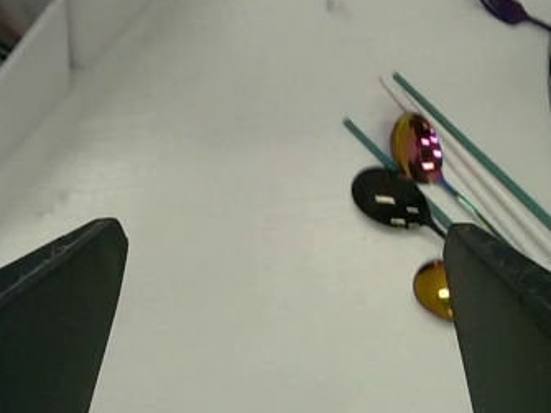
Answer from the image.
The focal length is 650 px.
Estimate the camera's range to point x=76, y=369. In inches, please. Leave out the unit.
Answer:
5.0
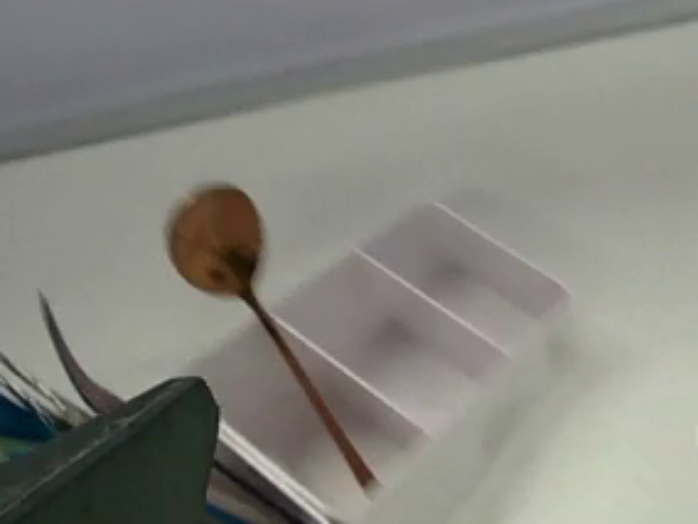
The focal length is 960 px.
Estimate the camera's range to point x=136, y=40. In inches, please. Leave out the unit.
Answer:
23.7
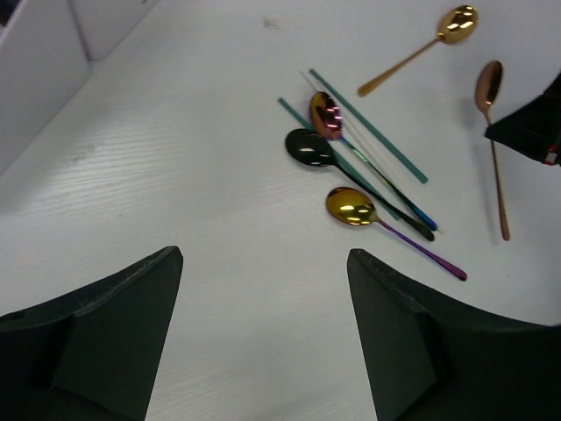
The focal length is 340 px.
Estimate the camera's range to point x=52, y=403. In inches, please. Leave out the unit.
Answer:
2.7
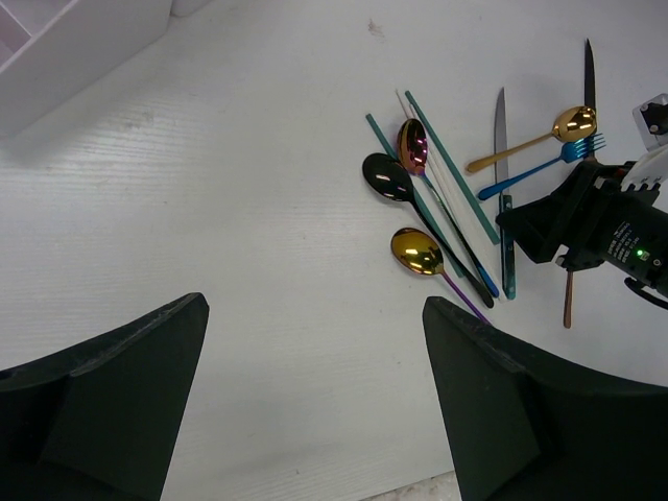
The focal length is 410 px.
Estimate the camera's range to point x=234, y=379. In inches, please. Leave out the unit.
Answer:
12.6
